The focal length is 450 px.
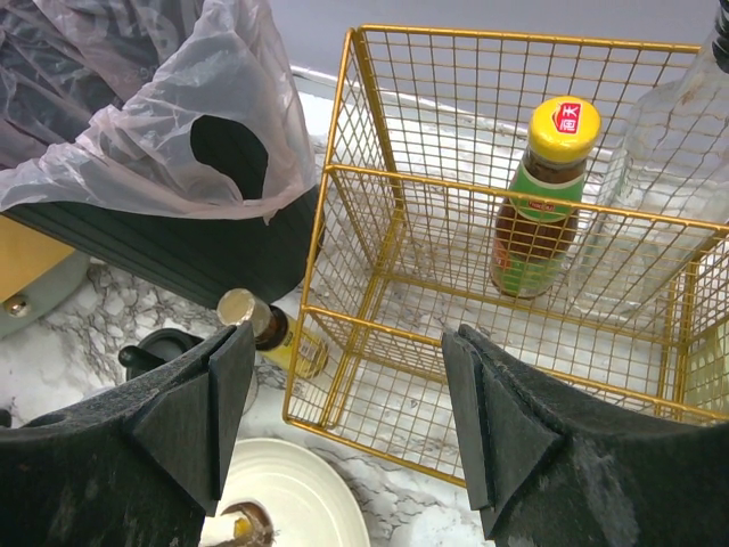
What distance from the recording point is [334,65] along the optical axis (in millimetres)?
558

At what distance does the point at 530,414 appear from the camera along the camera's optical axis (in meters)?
0.076

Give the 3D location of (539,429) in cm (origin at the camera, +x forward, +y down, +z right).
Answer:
(7.1, 2.4, 2.7)

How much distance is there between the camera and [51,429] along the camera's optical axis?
66 mm

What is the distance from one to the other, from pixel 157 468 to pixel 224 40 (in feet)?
0.707

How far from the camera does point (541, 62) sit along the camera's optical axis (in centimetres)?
40.2

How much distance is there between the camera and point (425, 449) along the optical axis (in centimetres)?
38.2

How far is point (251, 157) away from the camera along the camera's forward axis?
304mm

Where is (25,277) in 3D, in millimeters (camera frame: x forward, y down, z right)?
(414, 1, -322)

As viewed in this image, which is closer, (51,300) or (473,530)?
(473,530)

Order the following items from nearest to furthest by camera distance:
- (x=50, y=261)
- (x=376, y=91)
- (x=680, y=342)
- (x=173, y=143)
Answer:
(x=173, y=143), (x=376, y=91), (x=680, y=342), (x=50, y=261)

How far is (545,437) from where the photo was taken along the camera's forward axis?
0.068m

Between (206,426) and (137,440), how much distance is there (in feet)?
0.112

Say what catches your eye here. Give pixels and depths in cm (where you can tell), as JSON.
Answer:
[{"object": "sauce bottle", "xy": [560, 140], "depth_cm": 21.2}, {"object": "clear bottle", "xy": [672, 171]}]

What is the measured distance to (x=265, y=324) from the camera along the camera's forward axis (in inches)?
12.33

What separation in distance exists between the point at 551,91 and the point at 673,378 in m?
0.277

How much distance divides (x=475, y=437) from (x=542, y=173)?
0.170 m

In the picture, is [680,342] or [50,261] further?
[50,261]
